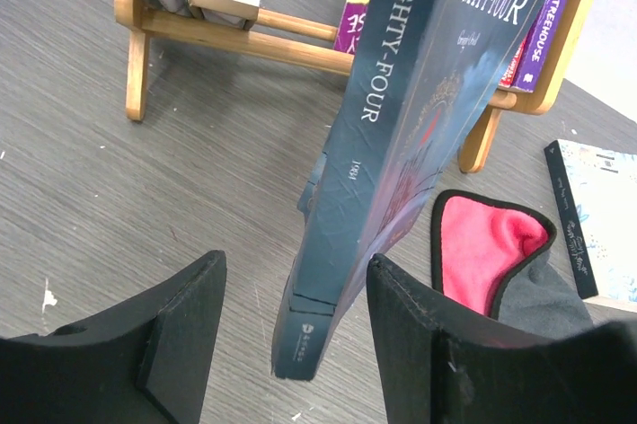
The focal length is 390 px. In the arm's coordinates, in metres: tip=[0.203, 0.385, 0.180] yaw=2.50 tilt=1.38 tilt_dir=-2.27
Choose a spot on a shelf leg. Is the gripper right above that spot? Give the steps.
Shelf leg: at (473, 152)
Where the gripper would land: (293, 260)
Gap right in the picture ~ 0.228 m
Gap up in the picture ~ 0.196 m
Picture right, in the arm's axes = (cos(yaw), sin(yaw)) = (cos(2.50), sin(2.50)) = (-0.801, 0.598)
Picture up, in the arm's axes = (-sin(yaw), cos(yaw)) = (-0.598, -0.801)
Move = gap right * picture right + gap up * picture up = 0.228 * (-0.801, 0.598) + 0.196 * (-0.598, -0.801) = (-0.300, -0.021) m
Target = tip + move = (0.203, 0.385) + (-0.300, -0.021) = (-0.097, 0.364) m
Length of the move = sqrt((-0.300)**2 + (-0.021)**2) = 0.301 m
Lined up (within 0.02 m)? 0.301 >= 0.02, so no
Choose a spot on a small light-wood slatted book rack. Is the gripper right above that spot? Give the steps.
Small light-wood slatted book rack: at (138, 15)
Where the gripper would land: (293, 260)
Gap right in the picture ~ -0.096 m
Gap up in the picture ~ 0.187 m
Picture right, in the arm's axes = (cos(yaw), sin(yaw)) = (cos(2.50), sin(2.50)) = (-0.801, 0.598)
Picture up, in the arm's axes = (-sin(yaw), cos(yaw)) = (-0.598, -0.801)
Move = gap right * picture right + gap up * picture up = -0.096 * (-0.801, 0.598) + 0.187 * (-0.598, -0.801) = (-0.035, -0.207) m
Target = tip + move = (0.203, 0.385) + (-0.035, -0.207) = (0.168, 0.178) m
Length of the move = sqrt((-0.035)**2 + (-0.207)**2) = 0.210 m
Lined up (within 0.02 m)? 0.210 >= 0.02, so no
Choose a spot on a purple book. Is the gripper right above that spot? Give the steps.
Purple book: at (540, 37)
Where the gripper would land: (293, 260)
Gap right in the picture ~ 0.210 m
Gap up in the picture ~ 0.219 m
Picture right, in the arm's axes = (cos(yaw), sin(yaw)) = (cos(2.50), sin(2.50)) = (-0.801, 0.598)
Picture up, in the arm's axes = (-sin(yaw), cos(yaw)) = (-0.598, -0.801)
Move = gap right * picture right + gap up * picture up = 0.210 * (-0.801, 0.598) + 0.219 * (-0.598, -0.801) = (-0.299, -0.050) m
Target = tip + move = (0.203, 0.385) + (-0.299, -0.050) = (-0.096, 0.335) m
Length of the move = sqrt((-0.299)**2 + (-0.050)**2) = 0.303 m
Lined up (within 0.02 m)? 0.303 >= 0.02, so no
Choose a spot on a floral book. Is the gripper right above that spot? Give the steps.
Floral book: at (624, 251)
Where the gripper would land: (293, 260)
Gap right in the picture ~ 0.401 m
Gap up in the picture ~ 0.103 m
Picture right, in the arm's axes = (cos(yaw), sin(yaw)) = (cos(2.50), sin(2.50)) = (-0.801, 0.598)
Picture up, in the arm's axes = (-sin(yaw), cos(yaw)) = (-0.598, -0.801)
Move = gap right * picture right + gap up * picture up = 0.401 * (-0.801, 0.598) + 0.103 * (-0.598, -0.801) = (-0.383, 0.157) m
Target = tip + move = (0.203, 0.385) + (-0.383, 0.157) = (-0.180, 0.542) m
Length of the move = sqrt((-0.383)**2 + 0.157**2) = 0.414 m
Lined up (within 0.02 m)? 0.414 >= 0.02, so no
